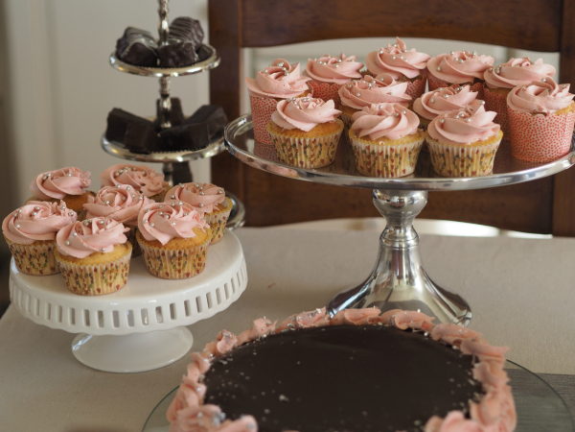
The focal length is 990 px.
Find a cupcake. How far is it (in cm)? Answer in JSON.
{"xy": [273, 92], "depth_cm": 94.5}
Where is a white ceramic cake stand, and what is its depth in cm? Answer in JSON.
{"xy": [134, 309], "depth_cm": 82.7}
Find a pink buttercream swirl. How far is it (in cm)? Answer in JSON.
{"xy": [90, 237], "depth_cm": 83.2}
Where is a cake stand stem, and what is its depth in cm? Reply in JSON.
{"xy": [402, 268], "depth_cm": 95.8}
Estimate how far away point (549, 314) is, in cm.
95.0
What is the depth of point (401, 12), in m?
1.14
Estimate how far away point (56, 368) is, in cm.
87.1
